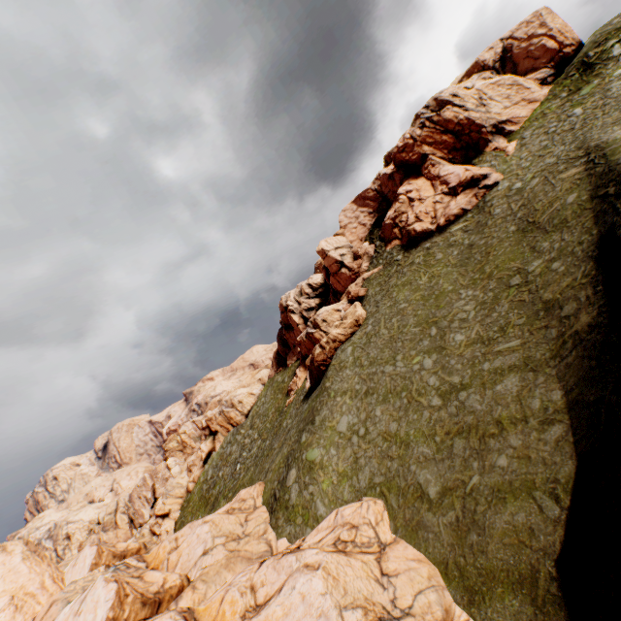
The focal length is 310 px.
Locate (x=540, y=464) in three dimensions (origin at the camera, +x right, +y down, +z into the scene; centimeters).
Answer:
(979, 654, 1320)

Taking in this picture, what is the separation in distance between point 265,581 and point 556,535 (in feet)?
43.2

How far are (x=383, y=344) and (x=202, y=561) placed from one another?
2260 cm

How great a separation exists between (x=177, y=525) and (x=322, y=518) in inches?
1777

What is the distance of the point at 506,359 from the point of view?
18.6 metres

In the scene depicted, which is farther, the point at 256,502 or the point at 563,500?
the point at 256,502

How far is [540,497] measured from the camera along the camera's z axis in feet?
40.5

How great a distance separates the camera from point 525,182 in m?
29.4

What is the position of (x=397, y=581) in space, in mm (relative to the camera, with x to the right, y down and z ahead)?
(3872, 12092, 13844)

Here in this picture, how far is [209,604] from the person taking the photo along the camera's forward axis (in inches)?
623

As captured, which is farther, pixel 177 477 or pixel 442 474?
pixel 177 477

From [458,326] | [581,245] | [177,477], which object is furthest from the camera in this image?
[177,477]

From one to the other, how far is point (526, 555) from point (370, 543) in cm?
821

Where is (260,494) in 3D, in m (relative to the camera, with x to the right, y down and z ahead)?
(-4.89, 17.99, 30.38)

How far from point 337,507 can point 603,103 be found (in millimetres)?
41551

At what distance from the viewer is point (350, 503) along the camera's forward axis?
2119 cm

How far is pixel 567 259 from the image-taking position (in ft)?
61.3

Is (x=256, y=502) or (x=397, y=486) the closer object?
(x=397, y=486)

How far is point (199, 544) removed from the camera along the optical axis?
24484 millimetres

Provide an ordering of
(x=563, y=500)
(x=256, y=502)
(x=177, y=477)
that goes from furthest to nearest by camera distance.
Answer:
(x=177, y=477), (x=256, y=502), (x=563, y=500)

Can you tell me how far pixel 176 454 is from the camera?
227ft

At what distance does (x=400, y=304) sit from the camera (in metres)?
32.8

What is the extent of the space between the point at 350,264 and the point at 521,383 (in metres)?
34.9
